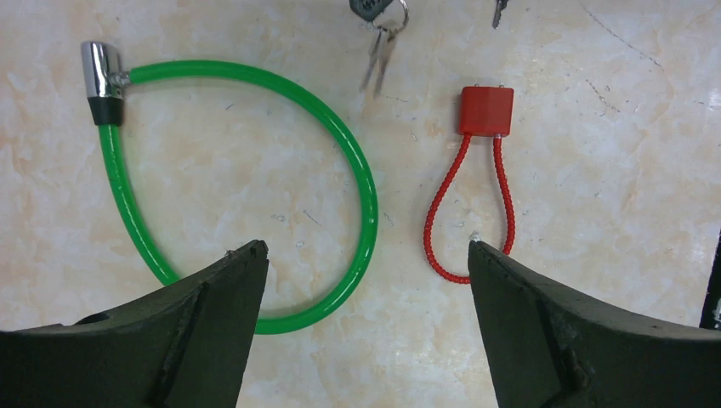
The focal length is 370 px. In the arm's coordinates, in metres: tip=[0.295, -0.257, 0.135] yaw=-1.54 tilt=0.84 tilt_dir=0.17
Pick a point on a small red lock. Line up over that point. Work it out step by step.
Small red lock: pixel (486, 101)
Going straight down, the gripper lands at: (391, 224)
Error right in the image ≈ 0.064 m
Error up in the image ≈ 0.083 m
Image right, in the arm's axes = (cos(yaw), sin(yaw)) = (cos(-1.54), sin(-1.54)) = (0.031, -1.000)
Image up, in the arm's axes = (-sin(yaw), cos(yaw)) = (1.000, 0.031)
Move = error right · image right + error up · image up = 0.064 · (0.031, -1.000) + 0.083 · (1.000, 0.031) = (0.085, -0.061) m
New position = tip + move = (0.295, -0.257) + (0.085, -0.061) = (0.380, -0.318) m
Distance to move = √(0.085² + (-0.061)²) = 0.105 m
Lined up already (within 0.02 m)? 0.105 ≥ 0.02, so no
